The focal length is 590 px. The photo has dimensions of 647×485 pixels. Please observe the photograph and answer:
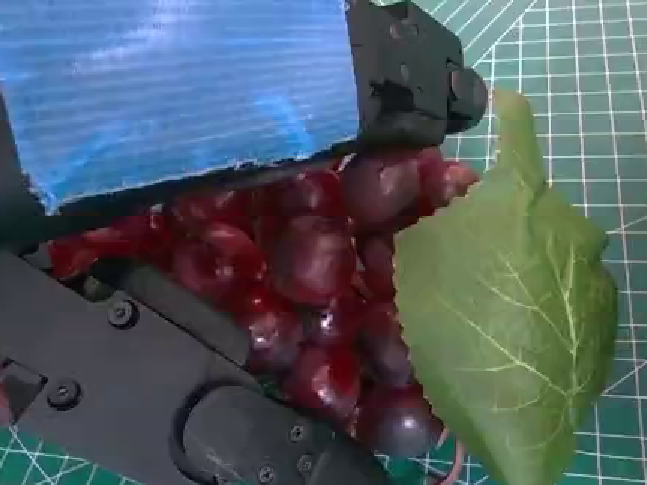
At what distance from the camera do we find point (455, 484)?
13.5 cm

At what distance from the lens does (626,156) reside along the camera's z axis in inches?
7.17

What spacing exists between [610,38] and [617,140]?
55 millimetres

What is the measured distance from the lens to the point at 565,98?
0.204 metres

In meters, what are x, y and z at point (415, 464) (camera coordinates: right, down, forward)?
(0.022, 0.054, 0.140)

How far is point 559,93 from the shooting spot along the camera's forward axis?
0.206 m

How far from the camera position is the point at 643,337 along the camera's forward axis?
0.477 feet

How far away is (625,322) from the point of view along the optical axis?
149 millimetres

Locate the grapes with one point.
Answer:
[302, 280]

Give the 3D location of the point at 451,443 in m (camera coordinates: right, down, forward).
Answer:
(0.032, 0.050, 0.142)

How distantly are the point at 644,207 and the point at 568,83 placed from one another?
0.061 metres

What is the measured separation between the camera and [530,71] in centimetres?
21.6

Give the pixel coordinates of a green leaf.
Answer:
(512, 317)

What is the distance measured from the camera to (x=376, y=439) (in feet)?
0.407

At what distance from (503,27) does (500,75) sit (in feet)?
0.100
